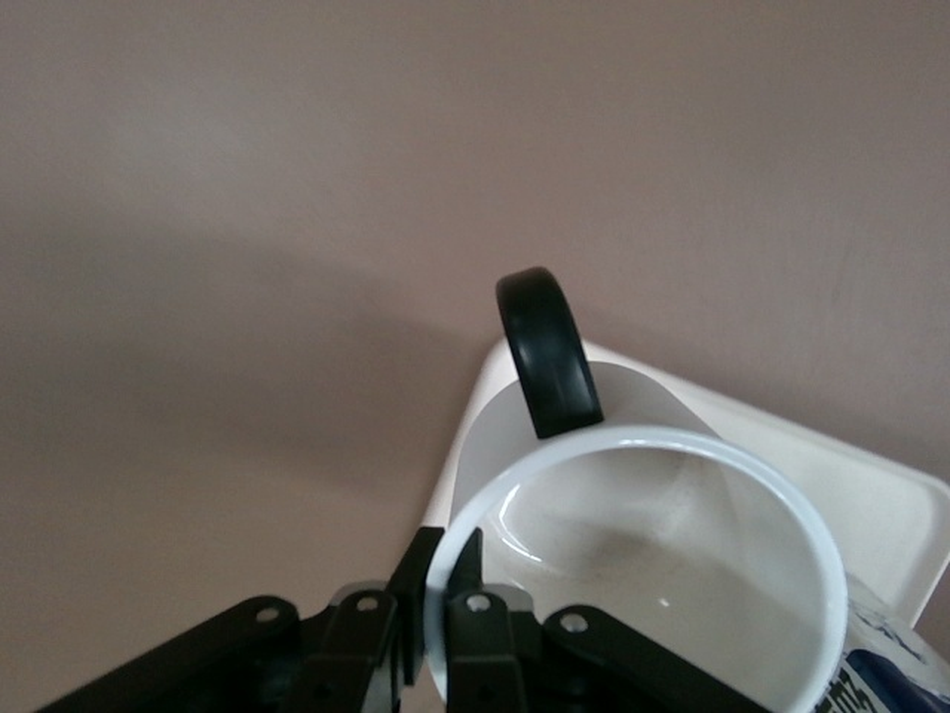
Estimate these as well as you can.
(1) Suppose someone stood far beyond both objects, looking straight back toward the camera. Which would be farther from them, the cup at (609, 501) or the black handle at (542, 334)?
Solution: The black handle.
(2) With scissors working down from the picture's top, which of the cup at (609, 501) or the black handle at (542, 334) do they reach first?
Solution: The black handle.
